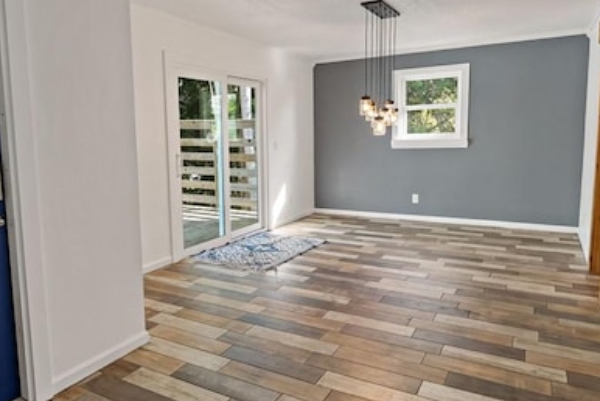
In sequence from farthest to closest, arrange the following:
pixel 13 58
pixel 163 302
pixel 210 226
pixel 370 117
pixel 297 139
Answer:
pixel 297 139 > pixel 210 226 > pixel 370 117 > pixel 163 302 > pixel 13 58

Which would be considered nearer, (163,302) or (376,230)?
(163,302)

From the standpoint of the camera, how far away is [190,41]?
4559 millimetres

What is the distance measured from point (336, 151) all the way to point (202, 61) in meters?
2.93

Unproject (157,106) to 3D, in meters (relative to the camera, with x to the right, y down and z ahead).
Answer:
(-1.35, -0.89, 4.25)

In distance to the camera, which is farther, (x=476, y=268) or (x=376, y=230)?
(x=376, y=230)

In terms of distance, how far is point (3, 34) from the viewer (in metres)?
1.90

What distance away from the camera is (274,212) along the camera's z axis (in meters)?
6.25

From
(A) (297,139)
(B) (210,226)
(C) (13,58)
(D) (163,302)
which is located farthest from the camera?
(A) (297,139)

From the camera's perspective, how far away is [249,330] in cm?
310

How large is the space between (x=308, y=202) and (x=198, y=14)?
3.65 metres

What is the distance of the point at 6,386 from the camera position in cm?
214

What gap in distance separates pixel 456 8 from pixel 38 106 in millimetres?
3723

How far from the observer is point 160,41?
165 inches

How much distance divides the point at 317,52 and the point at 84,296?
493cm

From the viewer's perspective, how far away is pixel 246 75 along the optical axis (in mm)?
5477

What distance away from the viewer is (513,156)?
6.14 meters

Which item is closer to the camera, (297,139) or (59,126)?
(59,126)

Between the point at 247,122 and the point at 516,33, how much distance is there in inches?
129

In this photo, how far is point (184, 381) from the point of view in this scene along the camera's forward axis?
2.45 m

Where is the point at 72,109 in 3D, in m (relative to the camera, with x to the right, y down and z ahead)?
(-1.16, -0.46, 2.23)

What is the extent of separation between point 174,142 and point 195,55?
3.10 feet

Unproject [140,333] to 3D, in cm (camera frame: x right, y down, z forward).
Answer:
(-99, 82, 282)
